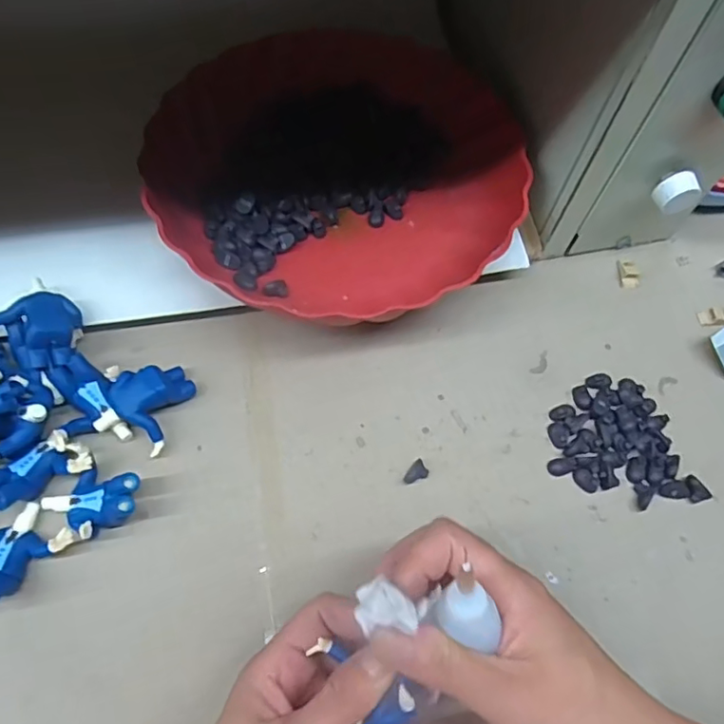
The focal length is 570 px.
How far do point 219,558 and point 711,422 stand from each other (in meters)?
0.317

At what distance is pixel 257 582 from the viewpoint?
31.2 cm

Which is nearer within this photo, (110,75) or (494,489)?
(494,489)

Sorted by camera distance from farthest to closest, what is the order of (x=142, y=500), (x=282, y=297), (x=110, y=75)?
(x=110, y=75), (x=282, y=297), (x=142, y=500)

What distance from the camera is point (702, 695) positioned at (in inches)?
11.77

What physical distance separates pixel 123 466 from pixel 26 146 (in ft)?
1.282

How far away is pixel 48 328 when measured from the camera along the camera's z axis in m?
0.331

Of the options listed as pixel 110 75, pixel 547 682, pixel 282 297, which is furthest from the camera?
pixel 110 75

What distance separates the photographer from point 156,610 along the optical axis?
30.2 cm

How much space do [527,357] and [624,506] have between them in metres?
0.110

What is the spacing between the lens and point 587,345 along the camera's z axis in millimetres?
391

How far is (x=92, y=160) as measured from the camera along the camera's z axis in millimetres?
592

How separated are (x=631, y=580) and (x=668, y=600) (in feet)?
0.073

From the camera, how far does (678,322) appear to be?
403mm

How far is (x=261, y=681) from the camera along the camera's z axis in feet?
0.817

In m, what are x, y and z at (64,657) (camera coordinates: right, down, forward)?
(-0.154, 0.153, 0.292)

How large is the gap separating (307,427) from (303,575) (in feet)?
0.284

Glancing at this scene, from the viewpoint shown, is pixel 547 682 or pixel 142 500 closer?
pixel 547 682

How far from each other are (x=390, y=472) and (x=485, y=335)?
0.119m

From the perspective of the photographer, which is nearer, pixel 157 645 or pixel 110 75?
pixel 157 645

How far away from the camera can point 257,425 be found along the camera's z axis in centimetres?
35.1

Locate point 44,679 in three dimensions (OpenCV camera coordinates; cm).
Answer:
(-16.1, 16.1, 28.7)

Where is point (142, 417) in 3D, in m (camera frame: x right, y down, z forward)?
(-0.128, 0.032, 0.331)
